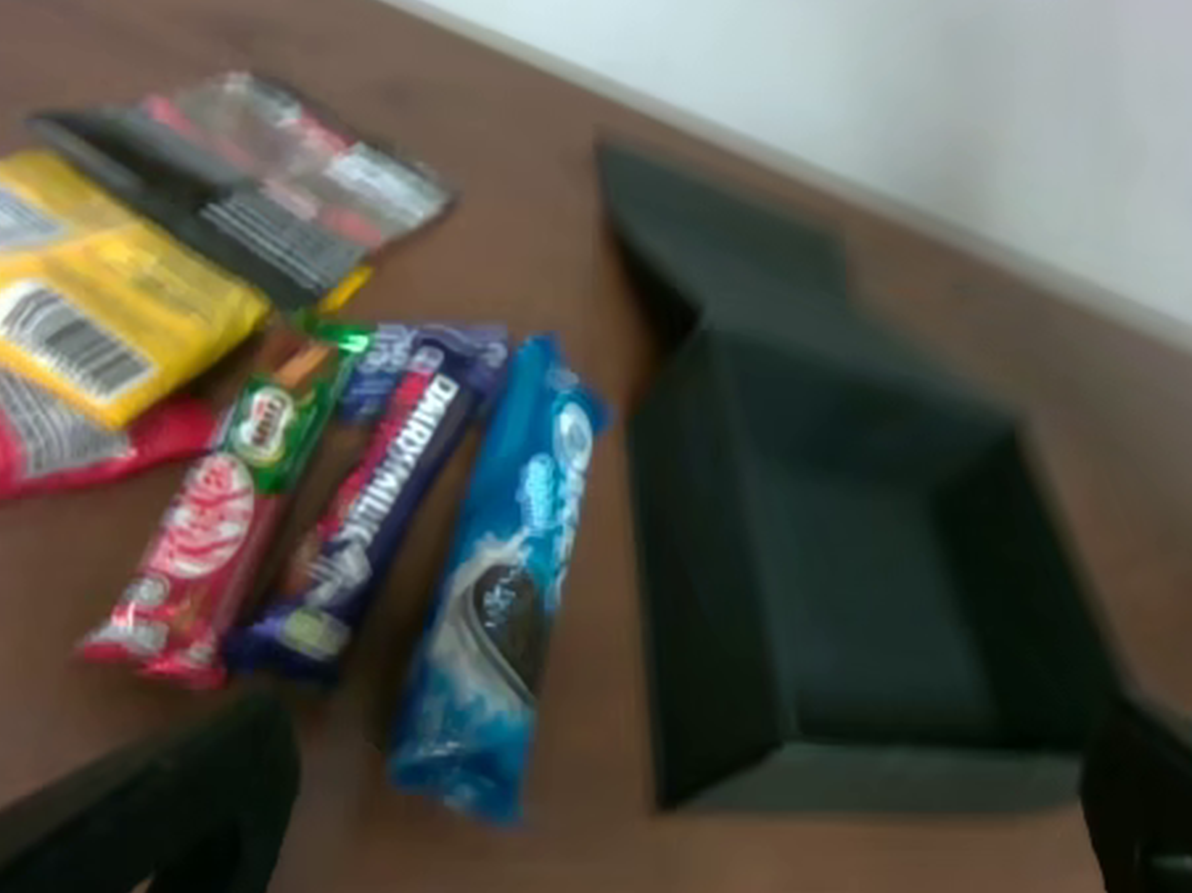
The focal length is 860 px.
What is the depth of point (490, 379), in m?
0.35
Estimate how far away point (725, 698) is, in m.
0.29
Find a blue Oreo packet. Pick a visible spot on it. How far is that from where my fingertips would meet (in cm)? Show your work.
Where the fingertips would meet: at (673, 730), depth ≈ 9.5 cm
Blue Oreo packet: at (474, 680), depth ≈ 26.1 cm
Forward = object depth - fingertip depth = 26.1 - 9.5 = 16.6 cm
Right of the fingertips ≈ -6.2 cm
Down from the fingertips ≈ 4.3 cm
Distance = √(forward² + right² + down²) = √(16.6² + (-6.2)² + 4.3²) = 18.2 cm
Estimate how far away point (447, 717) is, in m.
0.25
